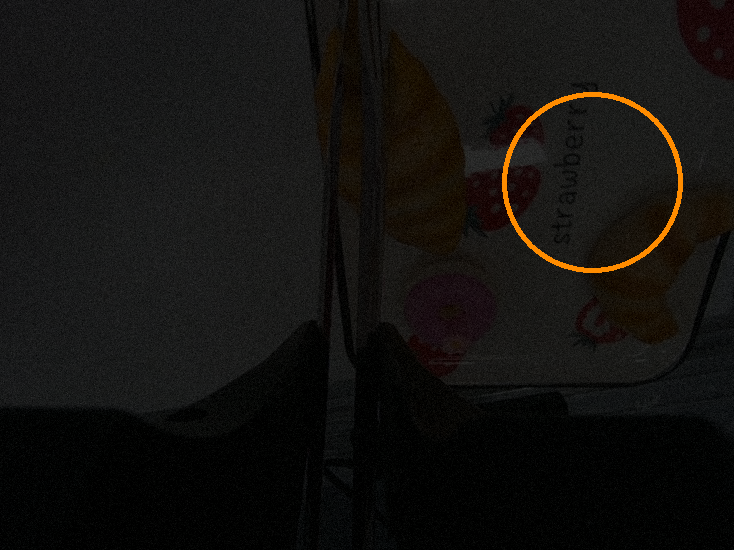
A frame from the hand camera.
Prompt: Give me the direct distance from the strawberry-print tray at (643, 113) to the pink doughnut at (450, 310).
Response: About 17.4 centimetres

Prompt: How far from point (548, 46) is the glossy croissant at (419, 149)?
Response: About 13.4 centimetres

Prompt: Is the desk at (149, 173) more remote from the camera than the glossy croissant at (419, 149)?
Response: Yes

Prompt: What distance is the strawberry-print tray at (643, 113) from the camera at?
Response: About 27.8 centimetres

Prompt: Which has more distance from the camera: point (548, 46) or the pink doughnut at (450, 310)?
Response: The pink doughnut at (450, 310)

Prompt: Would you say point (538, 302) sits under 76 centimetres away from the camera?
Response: Yes

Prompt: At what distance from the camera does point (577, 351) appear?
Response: About 36.4 centimetres

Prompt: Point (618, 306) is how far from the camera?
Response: About 30.3 centimetres

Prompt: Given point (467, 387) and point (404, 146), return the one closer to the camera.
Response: Point (404, 146)

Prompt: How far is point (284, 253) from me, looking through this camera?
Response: About 34.7 centimetres

